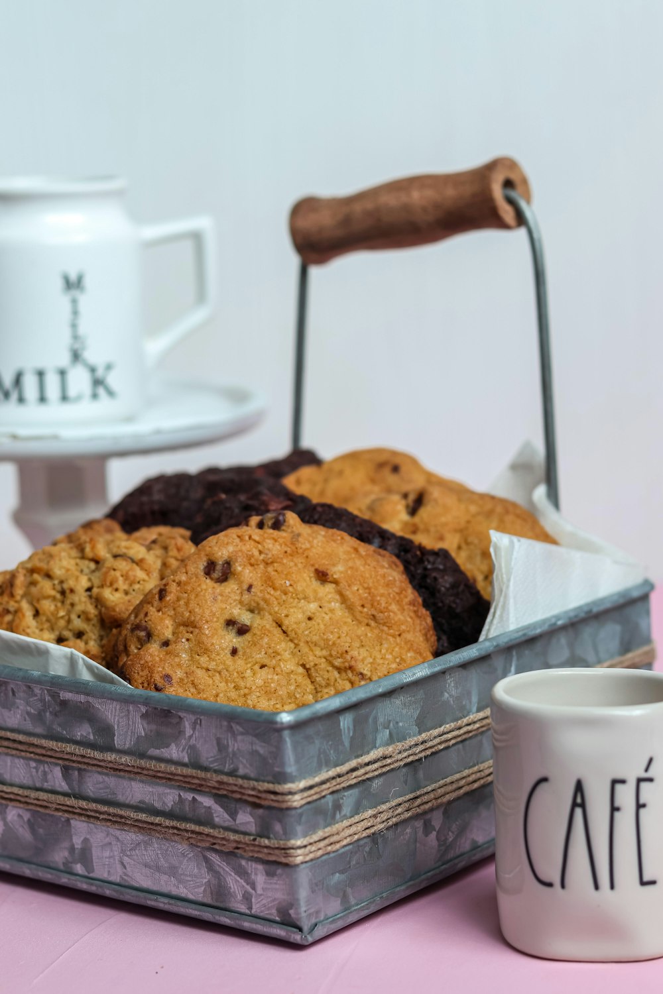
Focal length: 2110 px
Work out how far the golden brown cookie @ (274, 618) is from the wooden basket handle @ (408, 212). ~21.2 cm
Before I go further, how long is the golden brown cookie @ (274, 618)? ~8.9 cm
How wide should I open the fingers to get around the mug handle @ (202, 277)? ~3.7 cm
